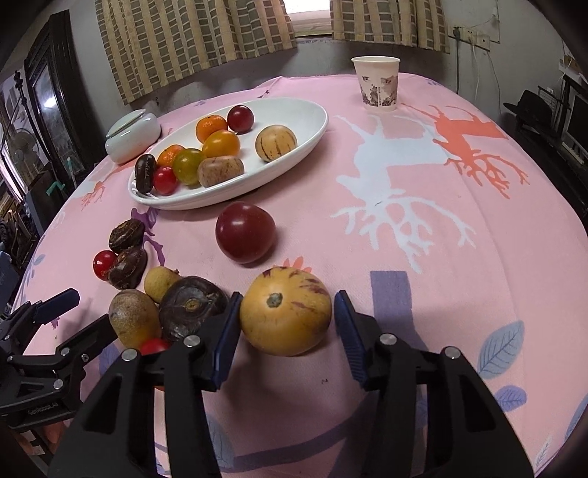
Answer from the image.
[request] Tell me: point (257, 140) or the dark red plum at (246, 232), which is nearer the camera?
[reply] dark red plum at (246, 232)
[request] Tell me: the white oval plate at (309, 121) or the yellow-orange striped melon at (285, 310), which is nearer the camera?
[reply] yellow-orange striped melon
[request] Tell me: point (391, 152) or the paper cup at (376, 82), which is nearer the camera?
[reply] point (391, 152)
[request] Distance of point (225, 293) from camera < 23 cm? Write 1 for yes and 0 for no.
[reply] 1
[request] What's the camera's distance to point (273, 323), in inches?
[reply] 3.8
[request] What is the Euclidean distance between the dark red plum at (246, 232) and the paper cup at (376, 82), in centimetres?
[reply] 28.2
